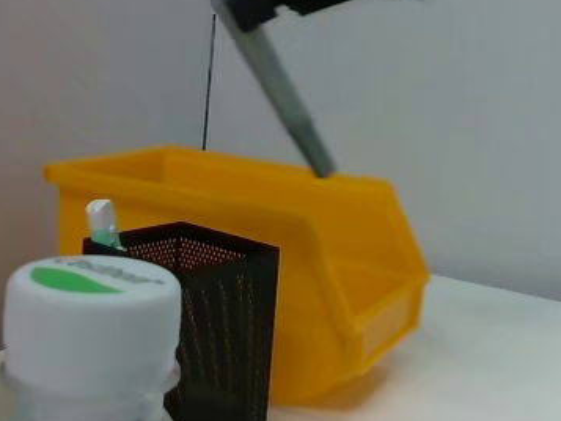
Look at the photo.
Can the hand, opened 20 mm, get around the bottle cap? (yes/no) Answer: No.
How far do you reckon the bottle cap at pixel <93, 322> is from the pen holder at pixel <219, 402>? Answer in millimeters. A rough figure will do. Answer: 313 mm.
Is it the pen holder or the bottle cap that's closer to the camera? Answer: The bottle cap.
